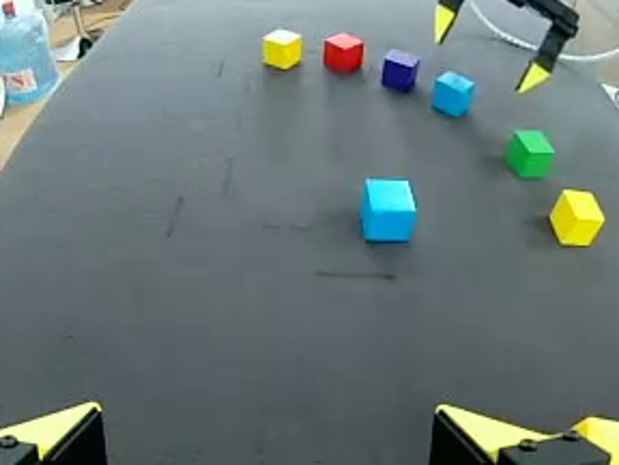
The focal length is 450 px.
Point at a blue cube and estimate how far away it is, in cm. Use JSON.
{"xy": [390, 205], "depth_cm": 28.3}
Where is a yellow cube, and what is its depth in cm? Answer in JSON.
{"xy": [577, 216], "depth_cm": 27.5}
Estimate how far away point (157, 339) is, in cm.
25.9
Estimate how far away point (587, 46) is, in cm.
155.5
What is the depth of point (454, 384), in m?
0.235
